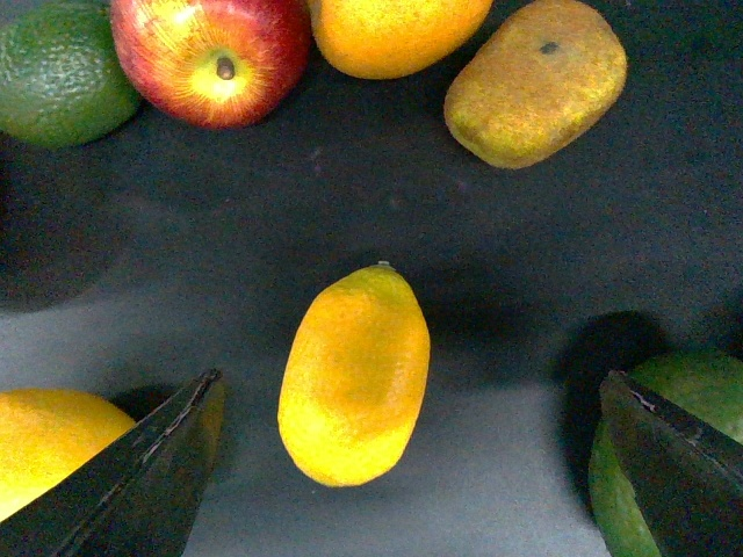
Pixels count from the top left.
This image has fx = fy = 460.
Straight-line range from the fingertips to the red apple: 152 mm.
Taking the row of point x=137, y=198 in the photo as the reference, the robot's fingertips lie below it.
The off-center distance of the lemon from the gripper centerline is 13 mm to the left.
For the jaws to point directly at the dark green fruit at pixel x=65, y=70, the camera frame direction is up.
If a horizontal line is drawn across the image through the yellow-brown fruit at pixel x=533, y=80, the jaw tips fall below it.
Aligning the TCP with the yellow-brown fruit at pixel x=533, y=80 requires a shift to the right.
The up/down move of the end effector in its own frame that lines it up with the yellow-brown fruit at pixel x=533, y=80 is 49 mm up.
